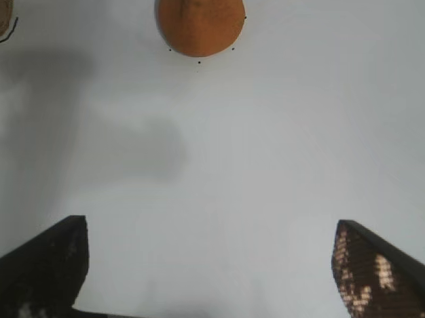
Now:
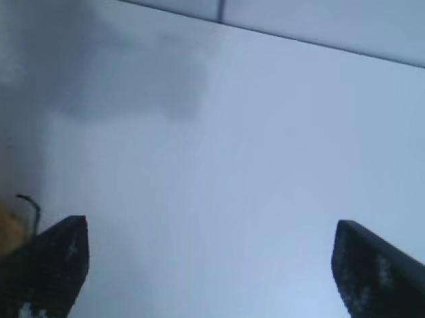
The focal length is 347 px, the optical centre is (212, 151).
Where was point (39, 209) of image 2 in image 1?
out of view
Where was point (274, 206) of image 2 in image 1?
out of view
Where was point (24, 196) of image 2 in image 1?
out of view
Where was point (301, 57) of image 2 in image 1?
out of view
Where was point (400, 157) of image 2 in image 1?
out of view
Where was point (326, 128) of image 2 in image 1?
out of view
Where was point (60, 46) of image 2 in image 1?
out of view
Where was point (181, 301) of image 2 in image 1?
out of view
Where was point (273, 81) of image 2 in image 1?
out of view
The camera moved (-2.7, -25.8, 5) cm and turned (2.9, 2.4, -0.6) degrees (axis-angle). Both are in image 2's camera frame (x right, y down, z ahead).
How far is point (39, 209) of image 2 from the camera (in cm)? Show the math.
In image 1: out of view, so can't triangulate
Depth ≈ 29.1 cm
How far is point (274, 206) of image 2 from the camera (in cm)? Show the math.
In image 1: out of view, so can't triangulate
Depth ≈ 28.8 cm
